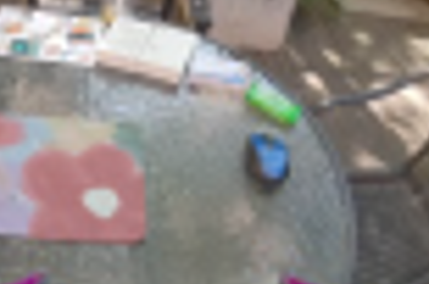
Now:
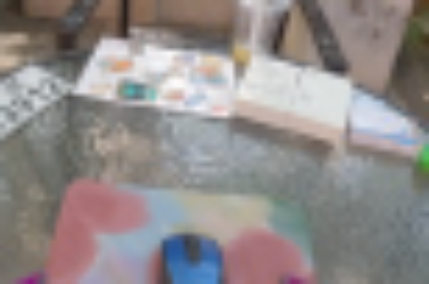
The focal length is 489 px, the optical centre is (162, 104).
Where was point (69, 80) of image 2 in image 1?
out of view
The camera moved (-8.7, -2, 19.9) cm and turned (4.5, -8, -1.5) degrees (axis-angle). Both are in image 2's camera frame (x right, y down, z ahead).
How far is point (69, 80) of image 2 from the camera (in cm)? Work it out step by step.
In image 1: out of view, so can't triangulate
Estimated depth ≈ 67.0 cm
